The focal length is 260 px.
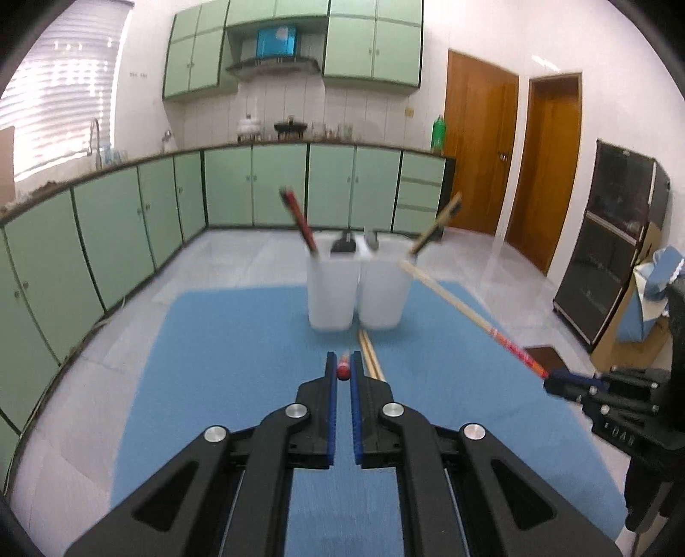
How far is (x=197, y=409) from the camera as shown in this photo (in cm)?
24.5

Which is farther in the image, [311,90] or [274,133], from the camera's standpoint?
[274,133]

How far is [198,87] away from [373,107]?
167.8cm

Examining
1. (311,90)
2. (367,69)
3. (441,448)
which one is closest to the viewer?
(441,448)

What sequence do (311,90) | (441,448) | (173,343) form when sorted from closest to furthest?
1. (441,448)
2. (173,343)
3. (311,90)

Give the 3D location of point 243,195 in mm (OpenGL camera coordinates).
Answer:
(-862, 833, -2062)

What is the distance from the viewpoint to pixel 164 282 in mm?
1408

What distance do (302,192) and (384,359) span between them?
1980 mm

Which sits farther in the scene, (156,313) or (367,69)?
(367,69)

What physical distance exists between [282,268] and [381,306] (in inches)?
54.10

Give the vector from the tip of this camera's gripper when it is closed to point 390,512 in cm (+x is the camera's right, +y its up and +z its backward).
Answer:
(4.3, -16.5, -4.2)

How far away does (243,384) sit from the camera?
0.288 metres

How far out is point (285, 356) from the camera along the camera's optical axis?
33.5 cm

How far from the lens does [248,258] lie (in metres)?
1.746

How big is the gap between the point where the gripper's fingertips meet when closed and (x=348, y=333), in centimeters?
25.5

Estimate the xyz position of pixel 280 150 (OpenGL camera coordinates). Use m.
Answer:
(-0.499, 1.134, -1.859)

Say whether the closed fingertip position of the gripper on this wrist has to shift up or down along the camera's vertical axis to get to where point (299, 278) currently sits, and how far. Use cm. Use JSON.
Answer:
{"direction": "up", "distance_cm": 10.9}

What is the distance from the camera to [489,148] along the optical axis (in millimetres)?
2225

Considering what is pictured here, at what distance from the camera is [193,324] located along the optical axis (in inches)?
14.43

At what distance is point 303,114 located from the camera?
2.132 meters

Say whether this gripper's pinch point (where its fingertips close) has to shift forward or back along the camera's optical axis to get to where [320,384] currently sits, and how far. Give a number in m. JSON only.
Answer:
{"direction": "back", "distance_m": 0.033}

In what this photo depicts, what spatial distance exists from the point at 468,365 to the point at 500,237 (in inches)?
119.18

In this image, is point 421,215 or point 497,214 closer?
point 421,215

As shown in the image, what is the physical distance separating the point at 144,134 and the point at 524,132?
12.472 feet

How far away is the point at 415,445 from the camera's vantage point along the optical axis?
0.062 meters

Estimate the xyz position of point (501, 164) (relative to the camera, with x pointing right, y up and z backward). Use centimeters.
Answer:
(177.7, 141.7, -230.6)

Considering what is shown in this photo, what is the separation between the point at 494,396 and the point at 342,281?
0.260 m
